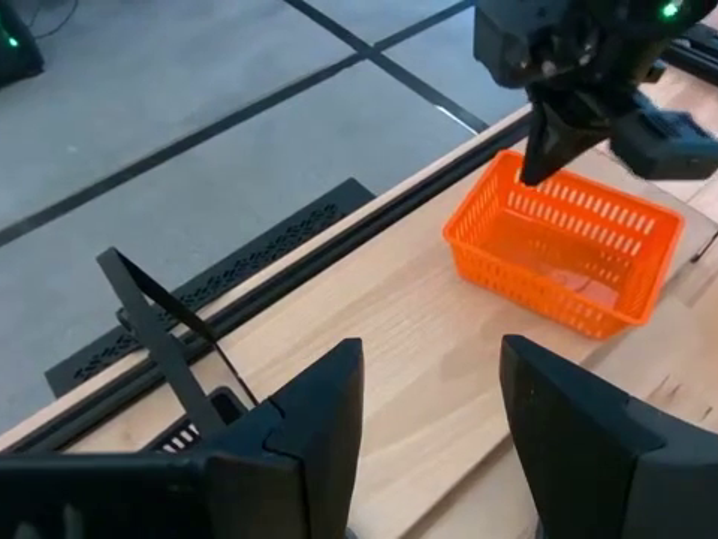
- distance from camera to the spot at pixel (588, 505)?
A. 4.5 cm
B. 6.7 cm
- B. 6.7 cm
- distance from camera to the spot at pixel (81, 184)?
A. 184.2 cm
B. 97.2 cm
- A. 184.2 cm
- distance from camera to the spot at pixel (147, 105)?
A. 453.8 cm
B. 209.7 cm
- B. 209.7 cm
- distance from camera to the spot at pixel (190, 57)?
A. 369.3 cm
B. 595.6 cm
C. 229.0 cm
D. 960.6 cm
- C. 229.0 cm
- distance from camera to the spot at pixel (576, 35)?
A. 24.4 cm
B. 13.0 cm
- A. 24.4 cm
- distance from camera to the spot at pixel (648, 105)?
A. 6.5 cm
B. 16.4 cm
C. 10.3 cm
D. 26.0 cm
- D. 26.0 cm
